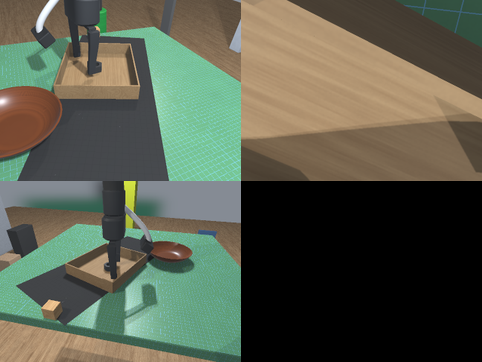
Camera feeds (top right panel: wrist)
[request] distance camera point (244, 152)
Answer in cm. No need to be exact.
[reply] approx. 11 cm
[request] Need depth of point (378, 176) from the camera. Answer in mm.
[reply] approx. 119 mm
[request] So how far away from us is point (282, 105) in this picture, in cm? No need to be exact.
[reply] approx. 11 cm
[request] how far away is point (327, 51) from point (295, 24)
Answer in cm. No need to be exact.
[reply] approx. 4 cm
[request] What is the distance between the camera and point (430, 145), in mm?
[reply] approx. 114 mm
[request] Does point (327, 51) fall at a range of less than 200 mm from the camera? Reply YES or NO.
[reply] YES
